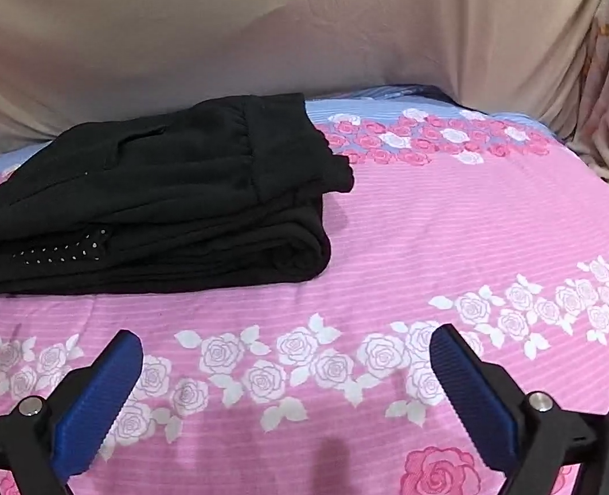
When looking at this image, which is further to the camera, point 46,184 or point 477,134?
point 477,134

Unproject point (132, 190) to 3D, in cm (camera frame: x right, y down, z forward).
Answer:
(-10.6, -3.5, 19.6)

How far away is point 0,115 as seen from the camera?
36.3cm

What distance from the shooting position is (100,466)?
0.129 metres

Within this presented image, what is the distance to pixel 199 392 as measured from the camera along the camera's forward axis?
0.557ft

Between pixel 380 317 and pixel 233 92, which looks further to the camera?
pixel 233 92

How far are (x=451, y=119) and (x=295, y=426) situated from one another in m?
0.428

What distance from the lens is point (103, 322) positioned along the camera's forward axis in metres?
0.199

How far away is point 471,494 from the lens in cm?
12.5

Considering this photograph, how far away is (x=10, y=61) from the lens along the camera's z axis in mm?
291

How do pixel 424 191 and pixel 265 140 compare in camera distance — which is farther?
pixel 424 191

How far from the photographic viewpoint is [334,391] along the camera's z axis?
0.171 metres

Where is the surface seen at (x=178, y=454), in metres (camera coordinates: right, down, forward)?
(-0.060, 0.103, 0.143)

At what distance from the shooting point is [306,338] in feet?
0.645

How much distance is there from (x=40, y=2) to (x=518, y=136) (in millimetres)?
643

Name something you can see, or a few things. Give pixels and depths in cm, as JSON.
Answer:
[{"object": "pants", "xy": [148, 203], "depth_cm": 18.6}]

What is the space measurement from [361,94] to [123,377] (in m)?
0.476

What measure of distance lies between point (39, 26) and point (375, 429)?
1.660 feet
